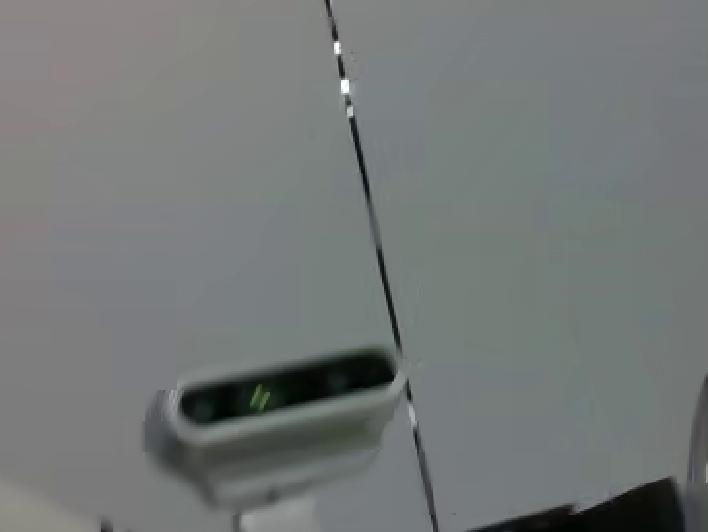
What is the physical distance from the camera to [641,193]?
805mm

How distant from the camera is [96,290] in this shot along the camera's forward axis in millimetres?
773

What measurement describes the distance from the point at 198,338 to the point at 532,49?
0.979 ft

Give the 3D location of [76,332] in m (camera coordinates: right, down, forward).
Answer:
(-0.178, 0.043, 0.773)

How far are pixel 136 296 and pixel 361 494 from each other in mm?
202

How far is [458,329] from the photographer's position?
0.80 m

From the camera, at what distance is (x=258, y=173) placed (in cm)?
77.9

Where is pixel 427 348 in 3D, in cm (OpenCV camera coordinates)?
(5.0, 5.7, 80.3)

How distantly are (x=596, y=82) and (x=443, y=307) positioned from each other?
0.19 m

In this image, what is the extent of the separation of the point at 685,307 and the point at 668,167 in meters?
0.10

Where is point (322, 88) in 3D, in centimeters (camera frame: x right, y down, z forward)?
(-2.0, -11.8, 78.5)

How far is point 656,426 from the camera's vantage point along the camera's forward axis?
2.647 ft

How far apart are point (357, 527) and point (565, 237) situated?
9.64 inches

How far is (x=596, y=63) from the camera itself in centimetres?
80.6

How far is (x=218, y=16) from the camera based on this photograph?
778mm

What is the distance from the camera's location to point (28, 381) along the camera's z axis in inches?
30.37

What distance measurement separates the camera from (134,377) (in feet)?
2.55

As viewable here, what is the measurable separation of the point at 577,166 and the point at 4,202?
14.83 inches
